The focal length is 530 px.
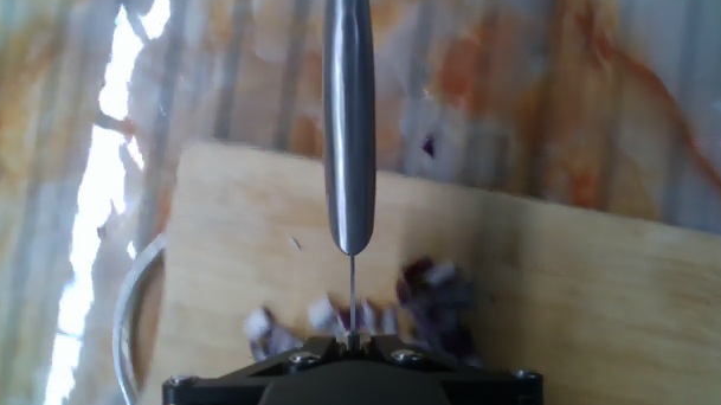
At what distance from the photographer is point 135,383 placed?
13.41 inches

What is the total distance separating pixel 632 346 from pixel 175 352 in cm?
26.2

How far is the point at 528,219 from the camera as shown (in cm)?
30.5

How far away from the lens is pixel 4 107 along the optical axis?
35.8 centimetres

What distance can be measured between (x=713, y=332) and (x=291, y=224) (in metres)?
0.24

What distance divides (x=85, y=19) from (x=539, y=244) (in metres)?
0.32

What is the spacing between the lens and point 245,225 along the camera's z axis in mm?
320

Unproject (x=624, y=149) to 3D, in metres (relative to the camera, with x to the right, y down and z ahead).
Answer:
(0.156, -0.031, 0.316)

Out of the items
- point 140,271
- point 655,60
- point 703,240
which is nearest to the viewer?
point 703,240

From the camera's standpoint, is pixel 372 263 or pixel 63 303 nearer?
pixel 372 263

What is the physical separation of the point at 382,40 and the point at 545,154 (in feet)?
0.40

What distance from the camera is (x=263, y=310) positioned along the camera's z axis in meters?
0.32

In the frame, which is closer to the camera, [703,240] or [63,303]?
[703,240]

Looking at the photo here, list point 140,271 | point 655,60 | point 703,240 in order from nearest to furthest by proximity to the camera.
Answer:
point 703,240 < point 655,60 < point 140,271

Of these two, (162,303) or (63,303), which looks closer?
(162,303)

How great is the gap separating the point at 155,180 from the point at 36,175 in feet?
0.27

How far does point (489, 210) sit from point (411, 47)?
0.366ft

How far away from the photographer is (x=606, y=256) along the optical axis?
300 millimetres

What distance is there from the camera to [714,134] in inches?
12.25

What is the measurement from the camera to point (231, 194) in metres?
0.32

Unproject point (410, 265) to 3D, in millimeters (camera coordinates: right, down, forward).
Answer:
(29, 37, 310)

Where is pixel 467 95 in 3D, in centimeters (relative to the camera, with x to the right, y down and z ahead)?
(6.5, -6.6, 32.6)

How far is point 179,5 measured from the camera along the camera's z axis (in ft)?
1.14
